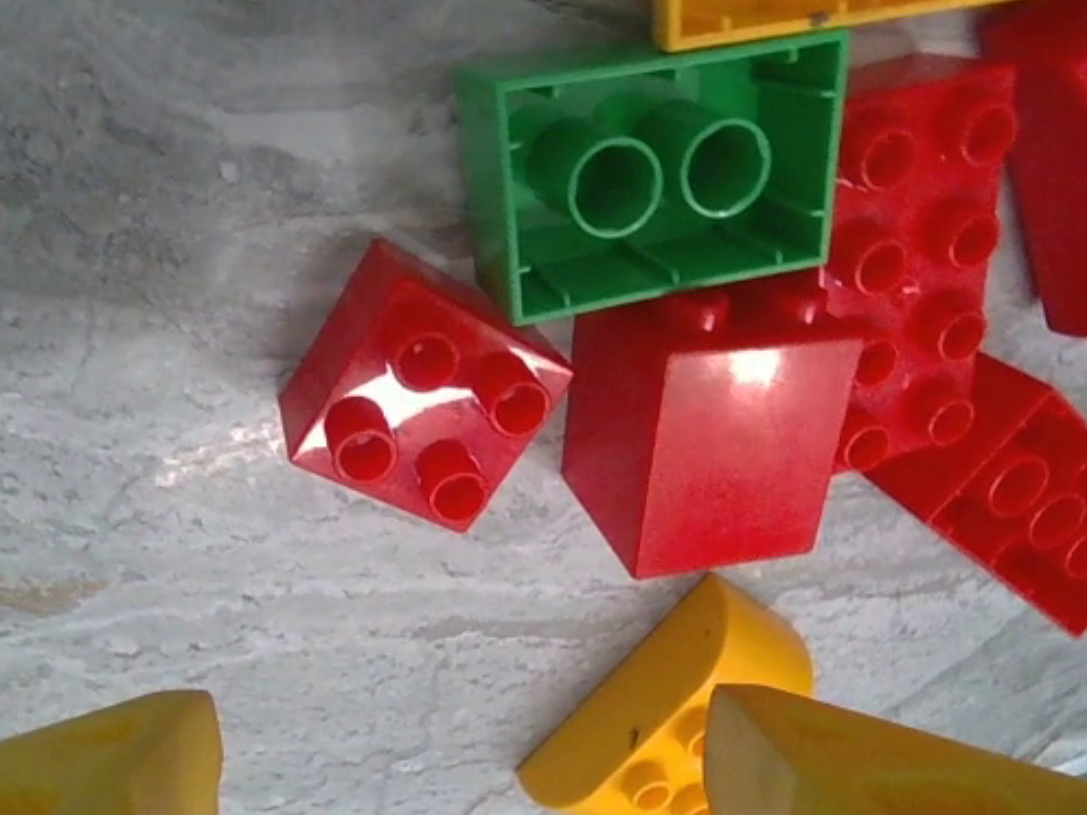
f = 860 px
From the camera's view, relative to the red four-stud brick located at (x=421, y=412), the smooth-faced red block located at (x=711, y=434) is on the right.
Shifting the green brick located at (x=651, y=182) onto where the red four-stud brick located at (x=421, y=412) is means going, along the camera's axes, 3.1 cm left, 3.0 cm down and 1.0 cm forward.
In this photo, the way the red four-stud brick located at (x=421, y=412) must go, left or right, to reach the small sloped yellow brick located at (x=667, y=706) is right.
The answer for where the green brick located at (x=651, y=182) is vertically in the image relative to the smooth-faced red block located at (x=711, y=434) is up.
